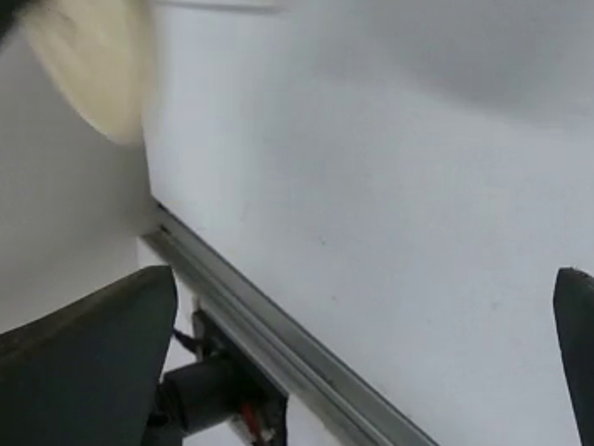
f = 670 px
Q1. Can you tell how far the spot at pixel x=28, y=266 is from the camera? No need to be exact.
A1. 32in.

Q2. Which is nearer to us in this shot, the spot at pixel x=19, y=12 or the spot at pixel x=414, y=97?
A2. The spot at pixel x=19, y=12.

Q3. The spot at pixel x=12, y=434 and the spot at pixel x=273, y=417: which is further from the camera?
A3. The spot at pixel x=273, y=417.

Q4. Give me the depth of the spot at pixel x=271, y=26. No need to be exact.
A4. 18in.

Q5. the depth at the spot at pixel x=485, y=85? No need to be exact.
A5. 11in.

